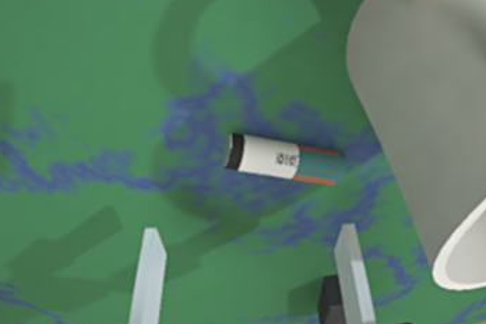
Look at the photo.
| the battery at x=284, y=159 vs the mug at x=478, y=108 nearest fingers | the battery |
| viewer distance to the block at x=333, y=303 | 22.2 cm |
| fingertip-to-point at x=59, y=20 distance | 10.9 cm |
